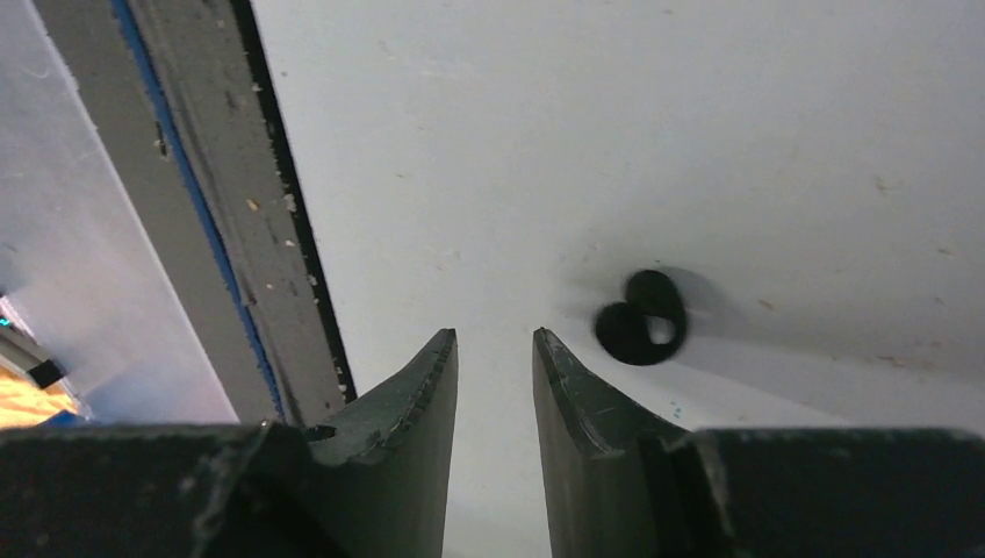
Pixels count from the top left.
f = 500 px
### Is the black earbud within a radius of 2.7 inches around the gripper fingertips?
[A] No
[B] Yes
B

